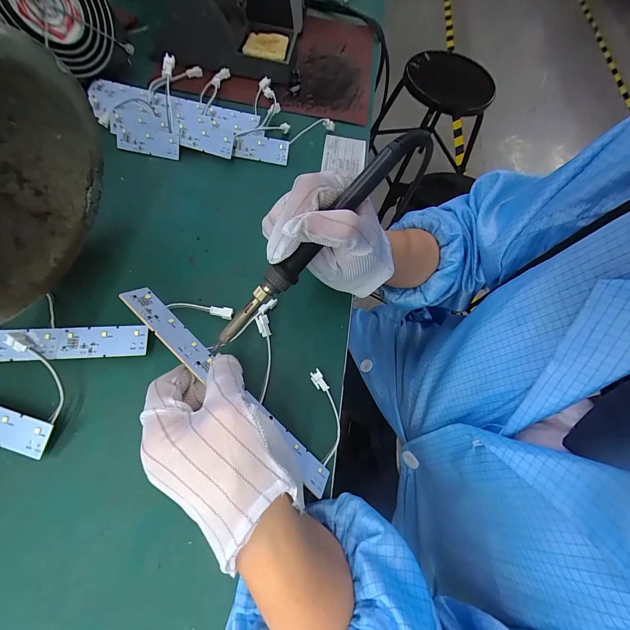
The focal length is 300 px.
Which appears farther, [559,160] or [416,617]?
[559,160]

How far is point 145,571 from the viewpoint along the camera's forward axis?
195 mm

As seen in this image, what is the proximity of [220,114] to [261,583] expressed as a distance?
0.426 m

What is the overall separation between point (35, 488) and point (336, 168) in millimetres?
396

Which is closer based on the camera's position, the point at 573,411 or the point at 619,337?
the point at 619,337

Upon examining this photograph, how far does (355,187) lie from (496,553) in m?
0.274

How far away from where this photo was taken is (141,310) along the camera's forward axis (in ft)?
0.689

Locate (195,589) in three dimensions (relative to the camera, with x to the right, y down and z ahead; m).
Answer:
(-0.078, 0.179, 0.194)

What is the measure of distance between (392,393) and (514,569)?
0.680 feet

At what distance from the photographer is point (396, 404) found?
376 mm

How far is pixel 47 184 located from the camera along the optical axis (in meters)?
0.242

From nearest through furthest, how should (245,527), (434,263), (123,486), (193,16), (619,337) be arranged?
(245,527)
(619,337)
(123,486)
(434,263)
(193,16)

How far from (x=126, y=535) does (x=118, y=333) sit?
0.468 feet

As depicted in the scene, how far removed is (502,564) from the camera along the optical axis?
0.207m

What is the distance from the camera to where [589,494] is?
0.491ft

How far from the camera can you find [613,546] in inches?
5.36

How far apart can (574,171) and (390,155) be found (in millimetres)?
161

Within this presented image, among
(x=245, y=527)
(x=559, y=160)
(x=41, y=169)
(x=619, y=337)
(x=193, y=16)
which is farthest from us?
(x=559, y=160)

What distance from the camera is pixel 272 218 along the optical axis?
0.215m

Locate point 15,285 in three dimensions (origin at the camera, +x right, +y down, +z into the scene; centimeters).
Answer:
(-22.8, -2.2, 22.7)

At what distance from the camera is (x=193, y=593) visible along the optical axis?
193 mm

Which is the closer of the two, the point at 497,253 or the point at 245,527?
the point at 245,527

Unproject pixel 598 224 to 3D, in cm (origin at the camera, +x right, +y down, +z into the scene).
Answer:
(19.8, -6.3, 20.8)
